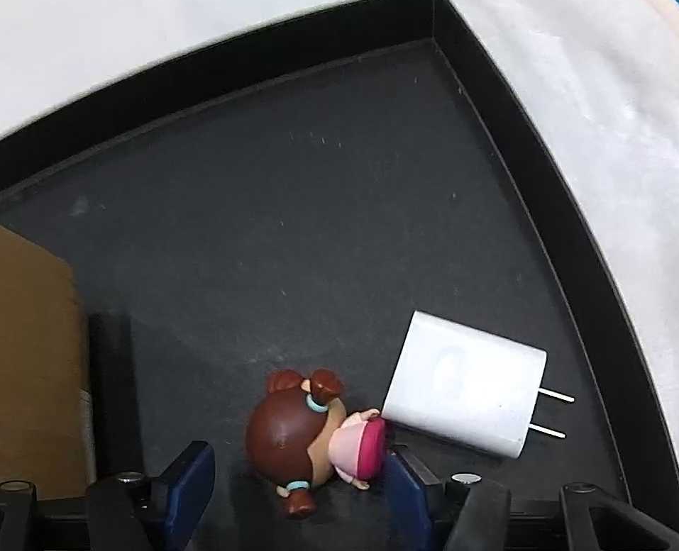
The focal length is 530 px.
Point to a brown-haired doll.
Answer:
[304,438]

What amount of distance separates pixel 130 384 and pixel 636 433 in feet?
0.60

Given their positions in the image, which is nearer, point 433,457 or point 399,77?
point 433,457

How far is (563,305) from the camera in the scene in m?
0.18

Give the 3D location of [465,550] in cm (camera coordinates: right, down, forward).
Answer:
(1.9, 3.9, 6.8)

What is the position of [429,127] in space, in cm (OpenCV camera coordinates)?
(3.9, -6.4, 21.9)

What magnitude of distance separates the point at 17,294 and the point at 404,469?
0.12 metres

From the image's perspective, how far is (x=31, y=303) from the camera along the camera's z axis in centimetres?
14.5

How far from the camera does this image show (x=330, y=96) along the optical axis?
0.756ft

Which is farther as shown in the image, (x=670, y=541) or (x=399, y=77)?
(x=399, y=77)

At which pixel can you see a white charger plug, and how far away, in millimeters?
[464, 391], 156 millimeters

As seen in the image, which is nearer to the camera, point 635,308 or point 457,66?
point 635,308

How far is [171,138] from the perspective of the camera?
0.23 m

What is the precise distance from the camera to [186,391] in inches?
7.30

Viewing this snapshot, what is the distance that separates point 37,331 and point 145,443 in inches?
2.41

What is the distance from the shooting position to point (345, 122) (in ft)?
0.73

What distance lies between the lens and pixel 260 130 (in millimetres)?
227

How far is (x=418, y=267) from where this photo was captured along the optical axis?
0.639ft

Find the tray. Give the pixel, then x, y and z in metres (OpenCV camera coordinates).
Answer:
[567, 214], at (0.079, -0.022, 0.171)

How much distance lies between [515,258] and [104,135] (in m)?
0.19
